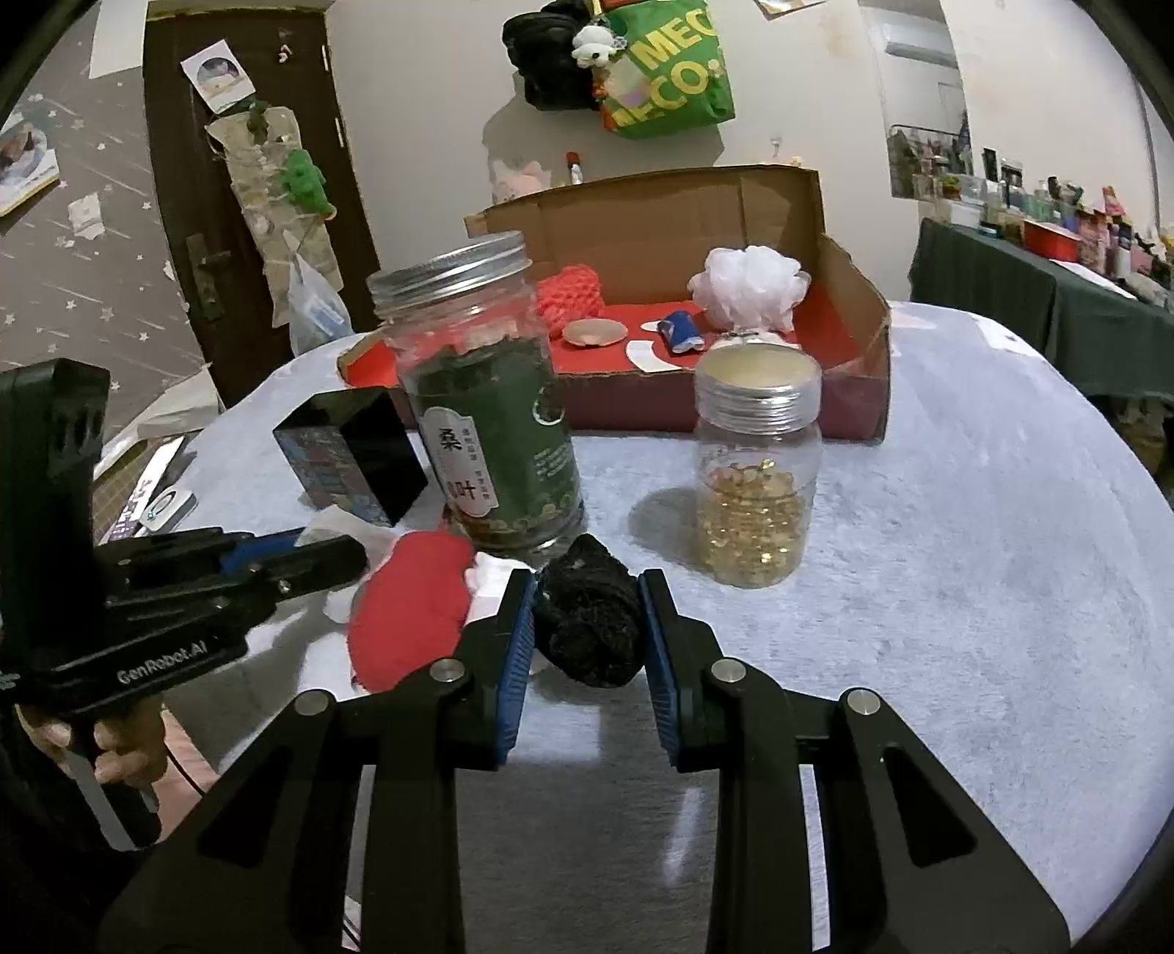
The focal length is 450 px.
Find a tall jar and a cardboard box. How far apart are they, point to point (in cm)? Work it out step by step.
Tall jar: pixel (462, 326), depth ≈ 12.9 cm
Cardboard box: pixel (650, 230), depth ≈ 40.7 cm
Difference across the image ≈ 22.2 cm
Depth difference = 40.7 - 12.9 = 27.8 cm
Distance = √(difference across the image² + depth difference²) = √(22.2² + 27.8²) = 35.6 cm
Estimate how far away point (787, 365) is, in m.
0.12
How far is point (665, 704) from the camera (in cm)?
7.5
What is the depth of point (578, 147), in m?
1.07
